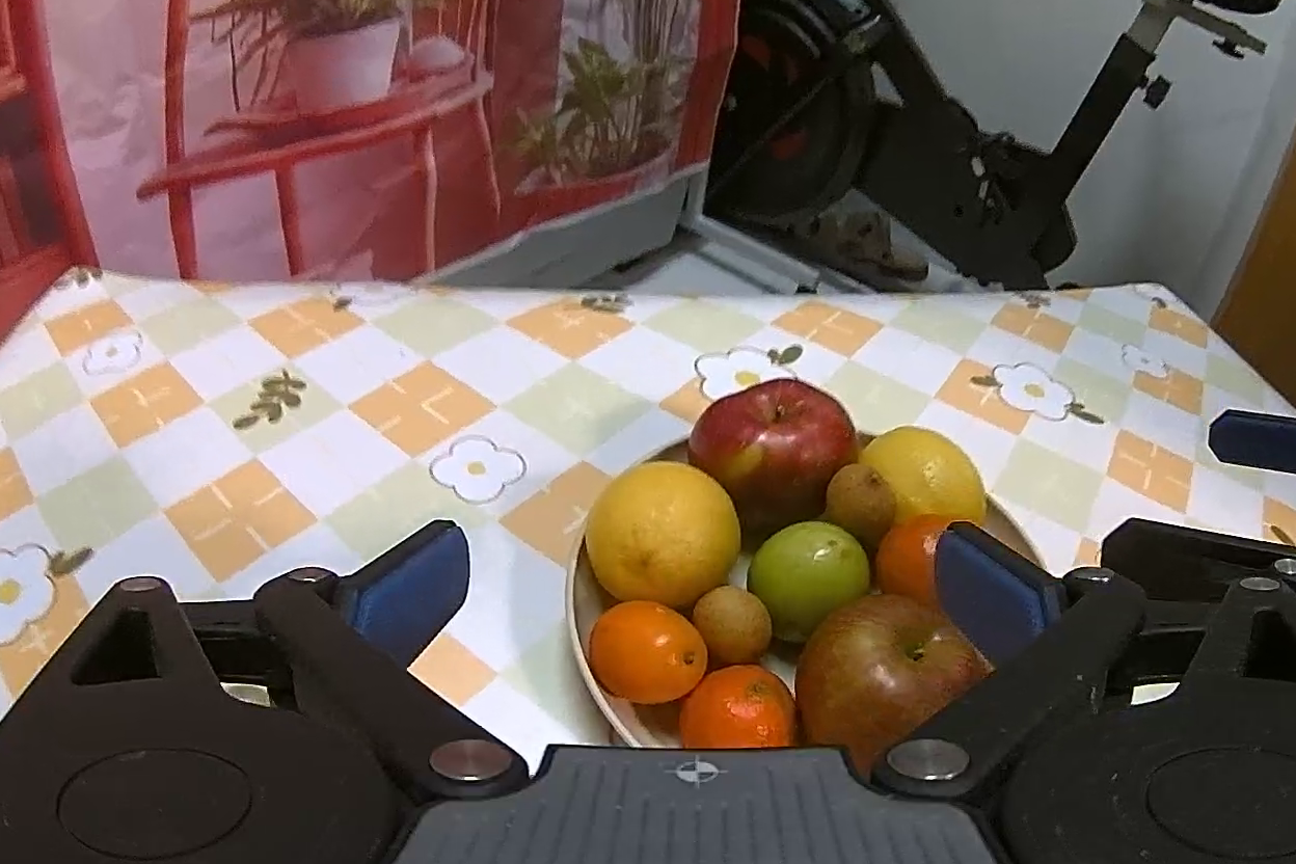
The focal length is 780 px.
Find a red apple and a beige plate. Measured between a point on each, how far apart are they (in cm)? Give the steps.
Red apple: at (775, 440), depth ≈ 29.7 cm
Beige plate: at (642, 726), depth ≈ 23.8 cm
Gap across the image ≈ 10.3 cm
Depth gap = 29.7 − 23.8 = 5.9 cm
Straight-line distance = √(gap across the image² + depth gap²) = √(10.3² + 5.9²) = 11.9 cm
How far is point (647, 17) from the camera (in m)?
1.067
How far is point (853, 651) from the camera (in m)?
0.221
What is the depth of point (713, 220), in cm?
145.5
